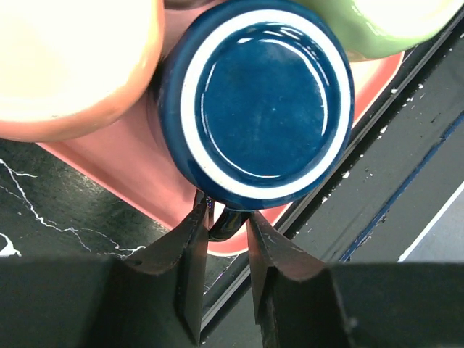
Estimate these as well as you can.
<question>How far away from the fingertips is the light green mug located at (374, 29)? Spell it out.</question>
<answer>Ten centimetres.</answer>
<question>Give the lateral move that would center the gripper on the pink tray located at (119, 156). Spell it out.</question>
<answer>Left: seven centimetres.</answer>
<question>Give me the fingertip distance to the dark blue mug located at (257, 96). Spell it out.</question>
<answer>Seven centimetres.</answer>
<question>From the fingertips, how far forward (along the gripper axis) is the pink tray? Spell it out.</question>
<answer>Four centimetres.</answer>
